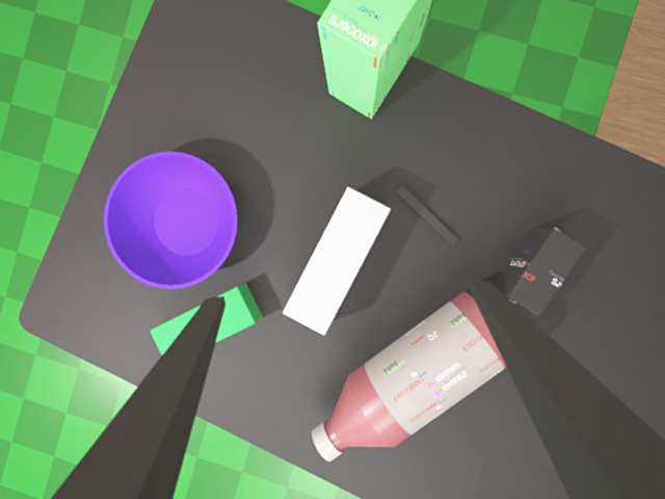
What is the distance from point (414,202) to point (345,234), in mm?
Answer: 85 mm
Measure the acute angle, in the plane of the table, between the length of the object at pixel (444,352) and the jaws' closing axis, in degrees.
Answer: 34 deg
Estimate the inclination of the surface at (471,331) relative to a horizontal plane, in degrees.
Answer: 27 deg
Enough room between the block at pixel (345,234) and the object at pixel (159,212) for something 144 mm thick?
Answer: Nope
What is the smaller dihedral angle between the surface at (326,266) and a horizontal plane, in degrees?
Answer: 0 deg
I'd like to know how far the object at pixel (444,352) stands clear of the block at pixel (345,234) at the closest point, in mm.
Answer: 45 mm
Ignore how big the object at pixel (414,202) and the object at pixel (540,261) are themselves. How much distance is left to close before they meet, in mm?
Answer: 50 mm
